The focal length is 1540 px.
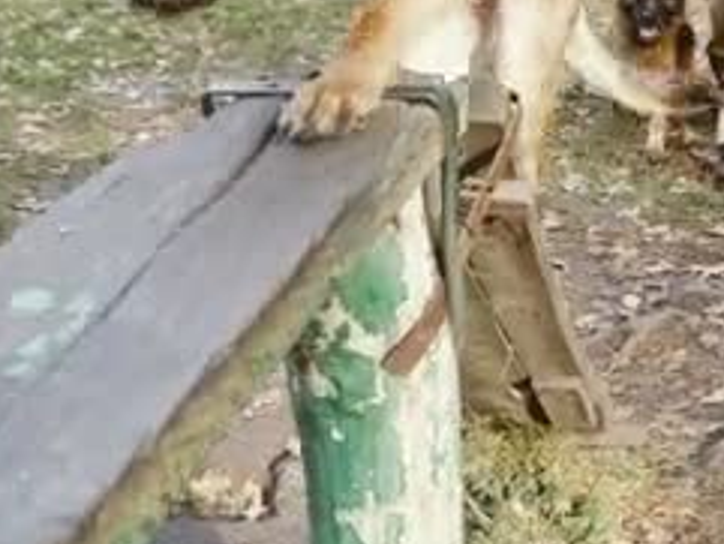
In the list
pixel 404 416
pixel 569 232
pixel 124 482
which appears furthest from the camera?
pixel 569 232

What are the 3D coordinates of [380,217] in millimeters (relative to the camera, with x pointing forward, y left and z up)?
(2013, -24, 71)

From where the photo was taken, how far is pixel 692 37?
7475 mm

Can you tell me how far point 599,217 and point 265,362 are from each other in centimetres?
514

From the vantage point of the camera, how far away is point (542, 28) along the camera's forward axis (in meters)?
3.73

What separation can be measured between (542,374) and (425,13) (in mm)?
1581

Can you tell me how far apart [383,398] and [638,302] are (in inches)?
140

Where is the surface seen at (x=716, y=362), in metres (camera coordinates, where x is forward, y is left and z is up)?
(5.16, -1.20, -0.31)

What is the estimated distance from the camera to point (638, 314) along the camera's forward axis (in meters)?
5.60

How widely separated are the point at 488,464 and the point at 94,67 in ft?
18.0

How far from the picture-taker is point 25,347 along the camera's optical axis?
56.3 inches

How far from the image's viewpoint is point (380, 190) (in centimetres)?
201

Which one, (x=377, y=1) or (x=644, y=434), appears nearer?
(x=377, y=1)

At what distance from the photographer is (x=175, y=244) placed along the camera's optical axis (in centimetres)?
172

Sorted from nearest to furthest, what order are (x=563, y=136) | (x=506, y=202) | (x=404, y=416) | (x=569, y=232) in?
(x=404, y=416) < (x=506, y=202) < (x=569, y=232) < (x=563, y=136)

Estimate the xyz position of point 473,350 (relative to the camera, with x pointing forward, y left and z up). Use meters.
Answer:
(3.97, -0.29, -0.20)

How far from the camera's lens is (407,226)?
2.31 m

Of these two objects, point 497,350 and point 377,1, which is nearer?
point 377,1

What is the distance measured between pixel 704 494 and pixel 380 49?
2249 millimetres

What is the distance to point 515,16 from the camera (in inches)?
144

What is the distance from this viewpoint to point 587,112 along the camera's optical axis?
809 centimetres

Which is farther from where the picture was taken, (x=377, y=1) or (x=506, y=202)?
(x=506, y=202)

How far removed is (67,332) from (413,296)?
0.91m
